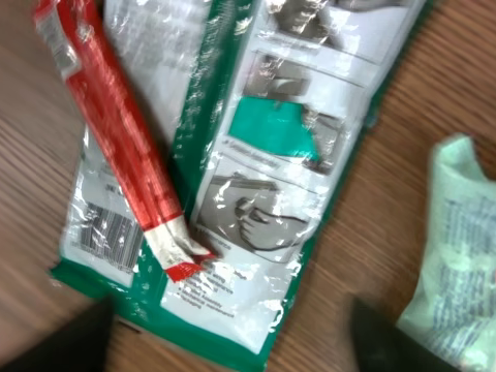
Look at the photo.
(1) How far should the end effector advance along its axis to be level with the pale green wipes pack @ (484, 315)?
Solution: 2cm
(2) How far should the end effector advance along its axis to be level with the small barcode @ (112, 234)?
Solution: 9cm
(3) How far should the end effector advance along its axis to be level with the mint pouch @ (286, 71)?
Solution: 8cm
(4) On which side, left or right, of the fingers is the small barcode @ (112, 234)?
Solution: left
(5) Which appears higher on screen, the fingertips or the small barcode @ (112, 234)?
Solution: the small barcode @ (112, 234)
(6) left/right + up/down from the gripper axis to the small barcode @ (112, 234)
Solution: left: 7cm and down: 4cm
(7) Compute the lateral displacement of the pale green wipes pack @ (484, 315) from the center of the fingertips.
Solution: right: 9cm
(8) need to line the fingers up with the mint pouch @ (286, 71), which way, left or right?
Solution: right
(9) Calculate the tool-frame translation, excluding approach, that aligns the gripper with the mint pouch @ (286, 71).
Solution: right: 2cm and up: 6cm
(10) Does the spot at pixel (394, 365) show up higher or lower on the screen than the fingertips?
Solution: lower
